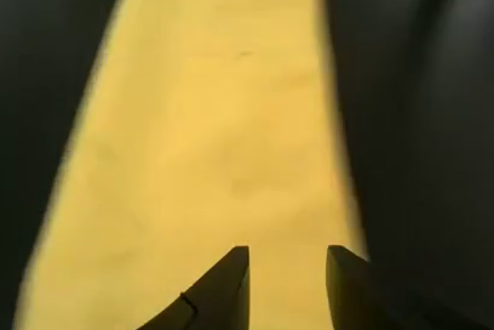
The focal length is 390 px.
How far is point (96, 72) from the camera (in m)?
0.250
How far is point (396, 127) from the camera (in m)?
0.241
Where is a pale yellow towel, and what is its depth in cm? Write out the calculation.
Pixel: (200, 174)
Opposite edges: (57, 186), (348, 195)
Apparent size = √((348 − 57)² + (195 − 186)²) = 291 px
Physical size ≈ 15.2 cm
Distance from the camera = focal length × physical size / apparent size = 390 × 15.2 / 291 = 20.4 cm
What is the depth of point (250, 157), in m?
0.215
